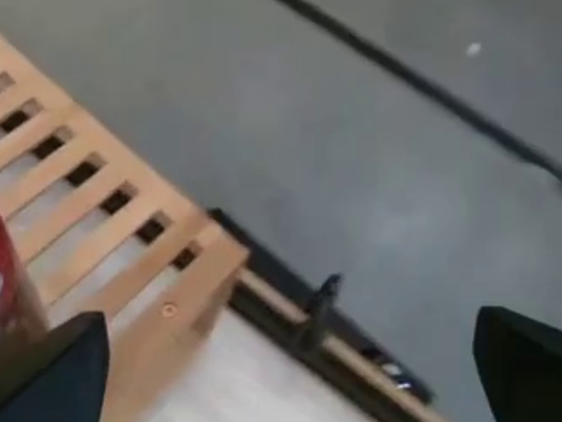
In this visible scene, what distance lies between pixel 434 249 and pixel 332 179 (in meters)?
0.333

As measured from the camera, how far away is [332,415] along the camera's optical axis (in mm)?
456

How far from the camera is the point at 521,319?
0.106m

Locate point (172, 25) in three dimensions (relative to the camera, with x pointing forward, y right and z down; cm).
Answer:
(173.2, -33.2, -56.0)

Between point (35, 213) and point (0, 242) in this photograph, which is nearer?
point (0, 242)

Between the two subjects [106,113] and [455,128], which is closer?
[106,113]

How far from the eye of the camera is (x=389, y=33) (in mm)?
1918

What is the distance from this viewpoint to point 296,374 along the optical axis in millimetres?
466

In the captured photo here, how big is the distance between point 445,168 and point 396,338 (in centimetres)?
55.9

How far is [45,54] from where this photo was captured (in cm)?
158.3

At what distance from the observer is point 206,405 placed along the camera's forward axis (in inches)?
17.24

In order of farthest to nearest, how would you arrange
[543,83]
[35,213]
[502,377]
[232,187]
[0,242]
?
1. [543,83]
2. [232,187]
3. [35,213]
4. [0,242]
5. [502,377]

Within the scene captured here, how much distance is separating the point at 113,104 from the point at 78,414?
155.5 cm

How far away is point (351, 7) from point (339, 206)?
0.768 m

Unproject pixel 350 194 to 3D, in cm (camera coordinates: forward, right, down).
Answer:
(157.6, 18.6, -4.3)

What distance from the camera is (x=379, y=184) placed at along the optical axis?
5.294 feet

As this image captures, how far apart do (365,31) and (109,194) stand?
67.36 inches

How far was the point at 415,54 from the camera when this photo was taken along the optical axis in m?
1.899

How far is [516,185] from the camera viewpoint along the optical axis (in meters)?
1.722

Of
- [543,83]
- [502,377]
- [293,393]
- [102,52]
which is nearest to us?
[502,377]

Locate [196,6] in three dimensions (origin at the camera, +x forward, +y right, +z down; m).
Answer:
(1.793, -0.267, -0.636)

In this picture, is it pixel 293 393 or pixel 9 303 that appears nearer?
pixel 9 303

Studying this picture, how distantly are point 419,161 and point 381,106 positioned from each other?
0.693ft
